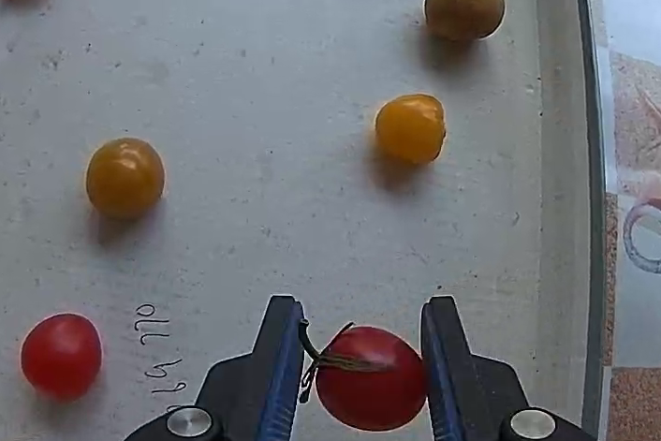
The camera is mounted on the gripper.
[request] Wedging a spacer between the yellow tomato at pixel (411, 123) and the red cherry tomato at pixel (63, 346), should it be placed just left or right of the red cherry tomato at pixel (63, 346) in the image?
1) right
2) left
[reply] 1)
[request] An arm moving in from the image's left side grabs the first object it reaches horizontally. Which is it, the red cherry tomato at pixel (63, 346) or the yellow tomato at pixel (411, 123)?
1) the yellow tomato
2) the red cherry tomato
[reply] 2)
